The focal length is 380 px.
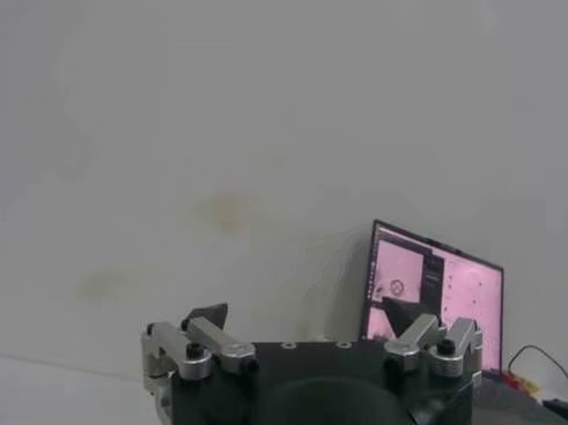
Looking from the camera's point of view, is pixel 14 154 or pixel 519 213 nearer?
pixel 14 154

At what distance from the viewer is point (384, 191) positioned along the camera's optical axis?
0.78 m

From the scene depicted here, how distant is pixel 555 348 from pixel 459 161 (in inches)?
22.33

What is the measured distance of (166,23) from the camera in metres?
0.64

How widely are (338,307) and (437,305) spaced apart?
19.7 cm

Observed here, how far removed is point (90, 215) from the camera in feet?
2.02

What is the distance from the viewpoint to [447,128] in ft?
2.67

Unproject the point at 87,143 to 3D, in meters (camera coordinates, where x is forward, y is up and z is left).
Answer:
(0.616, 0.110, 0.316)

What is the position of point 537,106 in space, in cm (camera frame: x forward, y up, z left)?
(88.6, 24.9, -59.8)

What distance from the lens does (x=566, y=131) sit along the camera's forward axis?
917 mm

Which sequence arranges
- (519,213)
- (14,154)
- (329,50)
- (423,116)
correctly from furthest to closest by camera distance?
(519,213), (423,116), (329,50), (14,154)

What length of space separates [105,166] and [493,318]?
0.81 m

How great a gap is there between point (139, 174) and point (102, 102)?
0.422 feet

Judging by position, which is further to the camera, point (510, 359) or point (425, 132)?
point (510, 359)

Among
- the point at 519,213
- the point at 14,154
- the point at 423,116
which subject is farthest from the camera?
the point at 519,213

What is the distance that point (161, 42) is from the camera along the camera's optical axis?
2.094 ft

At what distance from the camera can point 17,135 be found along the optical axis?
592 millimetres

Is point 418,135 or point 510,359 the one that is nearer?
point 418,135

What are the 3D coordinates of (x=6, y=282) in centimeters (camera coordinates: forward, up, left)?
(58.2, -10.7, 42.5)

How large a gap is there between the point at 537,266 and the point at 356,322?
1.624ft

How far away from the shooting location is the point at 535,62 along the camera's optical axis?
34.52 inches

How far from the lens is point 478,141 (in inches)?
33.04

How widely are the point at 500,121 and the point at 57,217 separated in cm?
91.0
